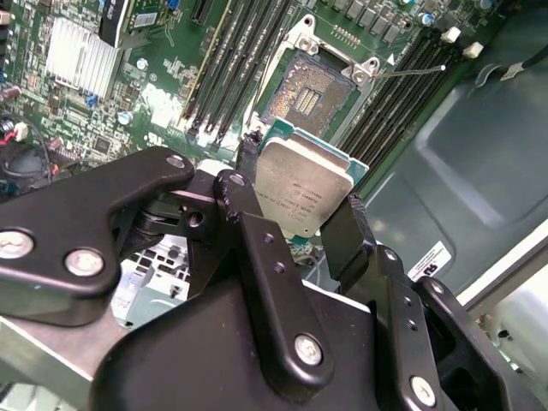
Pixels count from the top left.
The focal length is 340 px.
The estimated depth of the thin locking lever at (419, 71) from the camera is 0.243 m.
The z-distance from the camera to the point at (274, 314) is 0.066 m.
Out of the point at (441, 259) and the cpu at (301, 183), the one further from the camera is the point at (441, 259).
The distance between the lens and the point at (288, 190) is 0.150 m.
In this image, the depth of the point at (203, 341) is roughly 0.063 m.
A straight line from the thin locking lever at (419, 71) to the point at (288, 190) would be 0.163 m long.
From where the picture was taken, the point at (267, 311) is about 0.067 m away.
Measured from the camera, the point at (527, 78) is 0.199 m away.
